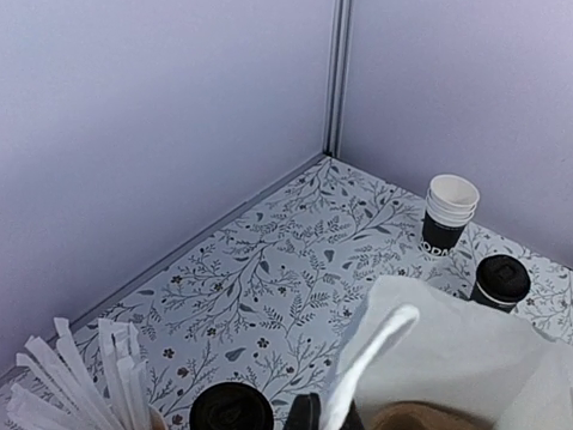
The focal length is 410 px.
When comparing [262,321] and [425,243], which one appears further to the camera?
[425,243]

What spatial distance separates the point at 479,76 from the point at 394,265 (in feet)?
1.330

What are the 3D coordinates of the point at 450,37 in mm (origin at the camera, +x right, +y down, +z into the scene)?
(317, -348, 702)

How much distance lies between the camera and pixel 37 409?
29.1cm

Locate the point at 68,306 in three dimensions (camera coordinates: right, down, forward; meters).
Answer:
(-0.355, 0.148, 0.591)

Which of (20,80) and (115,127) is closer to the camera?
(20,80)

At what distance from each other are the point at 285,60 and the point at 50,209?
51.0cm

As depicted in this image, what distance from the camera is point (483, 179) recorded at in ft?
2.636

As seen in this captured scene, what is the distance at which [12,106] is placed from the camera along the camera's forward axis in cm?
40.3

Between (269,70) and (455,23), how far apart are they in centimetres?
37.3

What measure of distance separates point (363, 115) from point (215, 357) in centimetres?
64.2

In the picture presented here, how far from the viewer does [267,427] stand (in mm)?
378

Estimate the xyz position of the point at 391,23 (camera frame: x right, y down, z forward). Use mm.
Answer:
(215, -401, 768)

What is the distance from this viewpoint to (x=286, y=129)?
868 mm

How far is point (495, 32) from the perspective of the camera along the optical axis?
0.636 m

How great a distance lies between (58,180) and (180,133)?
21.8cm

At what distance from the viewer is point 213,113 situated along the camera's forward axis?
682mm

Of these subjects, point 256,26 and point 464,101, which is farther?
point 464,101

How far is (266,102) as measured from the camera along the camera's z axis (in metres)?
0.779

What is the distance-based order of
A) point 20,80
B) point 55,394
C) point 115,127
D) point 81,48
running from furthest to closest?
point 115,127, point 81,48, point 20,80, point 55,394

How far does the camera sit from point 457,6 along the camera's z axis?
65.9cm

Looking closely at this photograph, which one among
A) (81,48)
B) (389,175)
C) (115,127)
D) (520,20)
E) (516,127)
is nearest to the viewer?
(81,48)

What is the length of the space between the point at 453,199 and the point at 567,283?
1.036 feet
